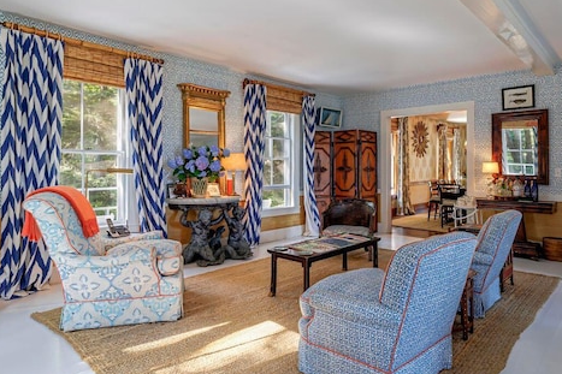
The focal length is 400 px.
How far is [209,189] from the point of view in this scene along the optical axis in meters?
5.40

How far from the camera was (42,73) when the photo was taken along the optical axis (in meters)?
4.23

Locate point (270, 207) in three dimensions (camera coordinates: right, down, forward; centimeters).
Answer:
(-16, 34, 680)

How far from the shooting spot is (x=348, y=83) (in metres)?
6.65

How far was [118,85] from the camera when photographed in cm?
482

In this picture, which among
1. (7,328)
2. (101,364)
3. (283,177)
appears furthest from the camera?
(283,177)

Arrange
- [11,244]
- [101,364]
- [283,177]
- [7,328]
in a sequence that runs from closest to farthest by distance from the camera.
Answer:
[101,364]
[7,328]
[11,244]
[283,177]

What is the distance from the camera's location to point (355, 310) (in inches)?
82.6

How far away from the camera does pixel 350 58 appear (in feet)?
16.7

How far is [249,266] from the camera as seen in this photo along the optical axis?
5.06 m

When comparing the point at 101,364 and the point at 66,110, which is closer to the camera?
the point at 101,364

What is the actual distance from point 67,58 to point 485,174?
231 inches

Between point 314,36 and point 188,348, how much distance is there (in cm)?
327

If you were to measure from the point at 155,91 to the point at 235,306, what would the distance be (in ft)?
9.44

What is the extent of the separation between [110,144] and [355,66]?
3374mm

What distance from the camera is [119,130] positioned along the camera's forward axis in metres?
5.01

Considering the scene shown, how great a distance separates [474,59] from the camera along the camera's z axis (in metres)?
4.99

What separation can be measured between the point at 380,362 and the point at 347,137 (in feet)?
18.0

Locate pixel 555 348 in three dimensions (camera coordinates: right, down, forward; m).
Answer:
(1.89, 1.11, 2.61)

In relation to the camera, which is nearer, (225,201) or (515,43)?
(515,43)

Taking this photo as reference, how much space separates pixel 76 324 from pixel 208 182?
253 cm

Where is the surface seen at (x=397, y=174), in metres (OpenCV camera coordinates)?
(2.87, -0.30, 9.43)

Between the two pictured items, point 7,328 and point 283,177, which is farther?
point 283,177
